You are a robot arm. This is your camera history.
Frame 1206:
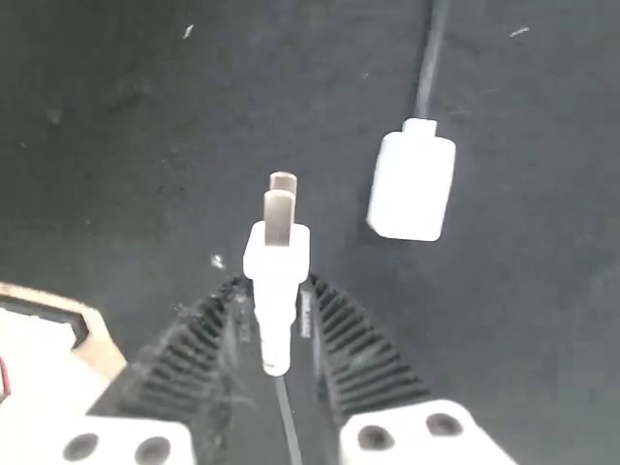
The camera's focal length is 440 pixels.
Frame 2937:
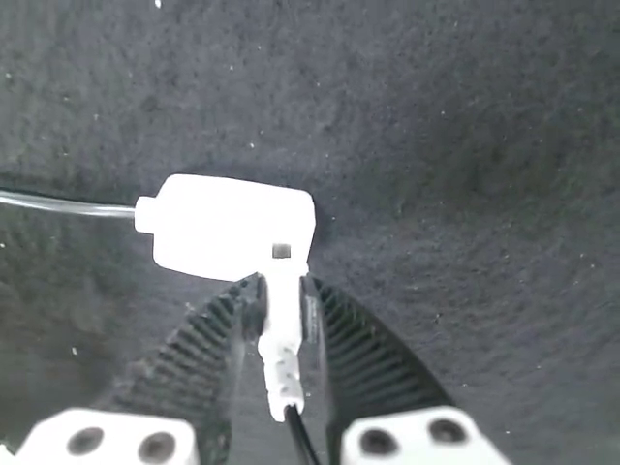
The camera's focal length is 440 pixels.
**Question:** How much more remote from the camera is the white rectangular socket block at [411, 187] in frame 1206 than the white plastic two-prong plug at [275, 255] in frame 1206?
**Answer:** That's about 9.3 cm.

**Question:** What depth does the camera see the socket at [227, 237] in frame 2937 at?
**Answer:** The socket at [227, 237] in frame 2937 sits about 14.0 cm away.

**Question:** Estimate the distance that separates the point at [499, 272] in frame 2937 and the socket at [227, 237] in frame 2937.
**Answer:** Estimated: 9.7 cm.

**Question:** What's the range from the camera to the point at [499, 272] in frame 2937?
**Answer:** Looks like 15.9 cm.

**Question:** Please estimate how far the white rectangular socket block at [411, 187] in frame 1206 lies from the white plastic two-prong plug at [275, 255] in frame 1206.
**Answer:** Just about 11.2 cm.

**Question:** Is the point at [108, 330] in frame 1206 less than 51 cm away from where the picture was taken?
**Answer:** yes

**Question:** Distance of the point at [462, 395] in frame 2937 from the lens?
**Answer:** The depth is 20.4 cm.

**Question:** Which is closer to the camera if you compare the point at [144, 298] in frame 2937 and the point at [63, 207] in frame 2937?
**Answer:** The point at [63, 207] in frame 2937.

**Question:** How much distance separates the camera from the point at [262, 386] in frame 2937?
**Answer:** It's about 20.8 cm away.

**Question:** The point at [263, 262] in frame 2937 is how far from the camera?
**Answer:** Around 13.6 cm.

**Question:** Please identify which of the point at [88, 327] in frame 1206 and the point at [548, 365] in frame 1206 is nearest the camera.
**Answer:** The point at [88, 327] in frame 1206 is closest.

